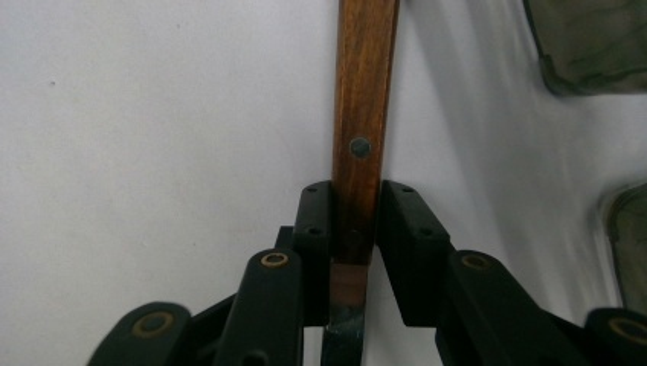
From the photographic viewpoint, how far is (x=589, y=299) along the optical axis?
0.110m

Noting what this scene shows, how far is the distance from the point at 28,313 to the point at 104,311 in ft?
0.086

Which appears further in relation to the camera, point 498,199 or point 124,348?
point 498,199

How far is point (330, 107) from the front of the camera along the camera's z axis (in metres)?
0.096

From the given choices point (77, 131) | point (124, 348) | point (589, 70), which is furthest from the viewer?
point (77, 131)

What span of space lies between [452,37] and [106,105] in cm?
10.1

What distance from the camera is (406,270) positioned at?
71 mm

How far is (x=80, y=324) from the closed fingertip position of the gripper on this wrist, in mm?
102

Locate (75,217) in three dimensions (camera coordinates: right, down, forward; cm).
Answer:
(-7.9, 1.1, 10.4)

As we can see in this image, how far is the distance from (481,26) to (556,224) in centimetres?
6.5

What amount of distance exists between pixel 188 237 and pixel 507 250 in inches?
4.02

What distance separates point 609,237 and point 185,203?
132 mm

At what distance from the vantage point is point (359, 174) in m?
0.082

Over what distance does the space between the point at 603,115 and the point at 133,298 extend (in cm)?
15.8

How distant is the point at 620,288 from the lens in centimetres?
10.5

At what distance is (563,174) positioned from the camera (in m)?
0.100

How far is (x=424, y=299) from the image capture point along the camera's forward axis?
0.071 m

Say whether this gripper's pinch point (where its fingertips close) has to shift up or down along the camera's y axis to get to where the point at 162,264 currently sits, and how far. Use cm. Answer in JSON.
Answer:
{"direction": "down", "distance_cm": 2.0}

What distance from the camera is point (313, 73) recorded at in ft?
0.307

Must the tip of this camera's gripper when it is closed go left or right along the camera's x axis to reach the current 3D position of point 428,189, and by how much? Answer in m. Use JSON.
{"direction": "right", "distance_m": 0.023}

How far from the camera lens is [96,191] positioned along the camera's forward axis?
10.2 centimetres

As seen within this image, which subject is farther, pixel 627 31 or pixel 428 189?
pixel 428 189

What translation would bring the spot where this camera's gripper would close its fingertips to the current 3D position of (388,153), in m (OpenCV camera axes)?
(0.011, -0.015, -0.014)

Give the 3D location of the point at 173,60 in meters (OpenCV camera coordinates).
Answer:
(-0.042, -0.035, 0.093)

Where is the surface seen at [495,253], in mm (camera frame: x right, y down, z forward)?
(55, 23, 106)

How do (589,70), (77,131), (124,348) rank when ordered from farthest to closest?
1. (77,131)
2. (589,70)
3. (124,348)

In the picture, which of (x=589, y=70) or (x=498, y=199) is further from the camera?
(x=498, y=199)
